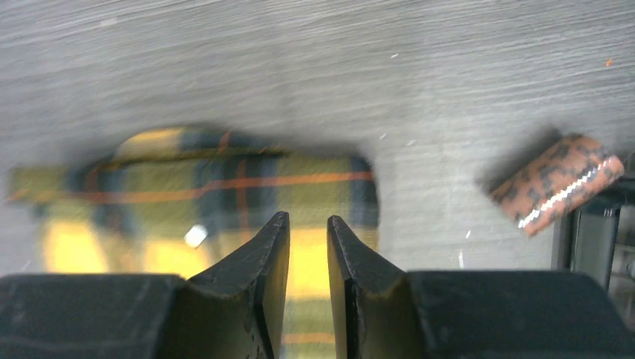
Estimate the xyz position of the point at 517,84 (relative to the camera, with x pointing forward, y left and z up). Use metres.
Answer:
(0.228, -0.145, 0.071)

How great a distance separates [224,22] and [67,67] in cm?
14.1

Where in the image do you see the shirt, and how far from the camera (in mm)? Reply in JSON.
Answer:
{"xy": [225, 188], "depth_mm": 231}

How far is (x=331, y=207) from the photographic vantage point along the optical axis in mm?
228

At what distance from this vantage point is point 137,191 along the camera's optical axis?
232 millimetres

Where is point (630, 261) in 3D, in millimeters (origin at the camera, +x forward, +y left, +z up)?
(233, -230, -57)

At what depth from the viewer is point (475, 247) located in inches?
10.61

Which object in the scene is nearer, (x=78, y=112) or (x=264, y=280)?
(x=264, y=280)

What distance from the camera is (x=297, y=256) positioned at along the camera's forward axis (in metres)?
0.243

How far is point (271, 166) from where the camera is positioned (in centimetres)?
23.0

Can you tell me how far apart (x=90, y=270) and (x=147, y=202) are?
0.339ft

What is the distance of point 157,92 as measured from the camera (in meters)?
0.261

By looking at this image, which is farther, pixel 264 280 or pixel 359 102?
pixel 359 102

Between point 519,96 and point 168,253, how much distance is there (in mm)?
285

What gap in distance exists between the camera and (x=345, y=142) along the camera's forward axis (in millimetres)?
256

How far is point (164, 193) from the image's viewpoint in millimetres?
231

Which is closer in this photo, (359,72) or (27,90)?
(359,72)

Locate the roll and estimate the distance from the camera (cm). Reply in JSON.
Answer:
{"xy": [557, 183], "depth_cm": 20.9}

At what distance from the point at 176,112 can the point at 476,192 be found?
0.822 ft
